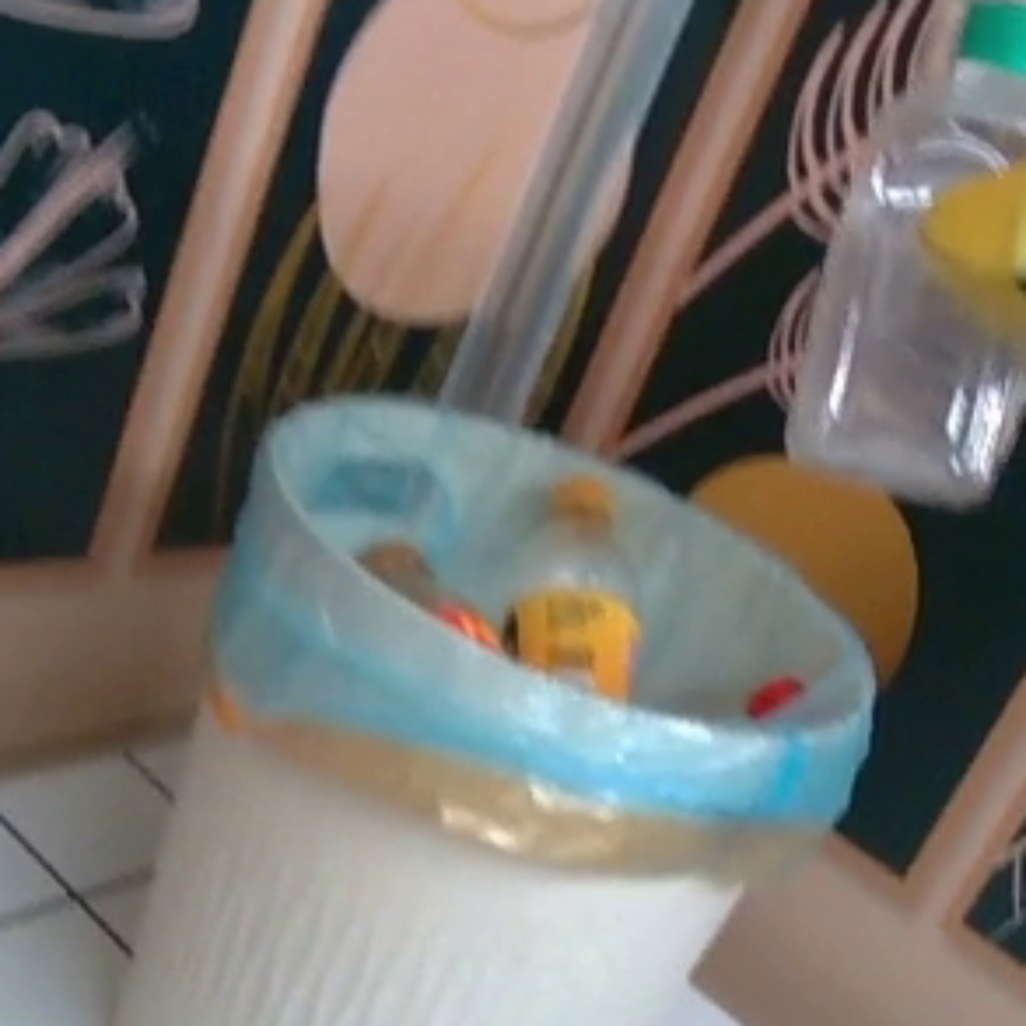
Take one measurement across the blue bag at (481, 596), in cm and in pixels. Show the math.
True size ≈ 24.5 cm
Endpoints: (239, 530), (871, 703)
Apparent size = sqrt((871 - 239)^2 + (703 - 530)^2) = 655 px
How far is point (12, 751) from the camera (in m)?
0.789
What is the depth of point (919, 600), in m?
0.832
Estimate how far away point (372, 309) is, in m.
0.854
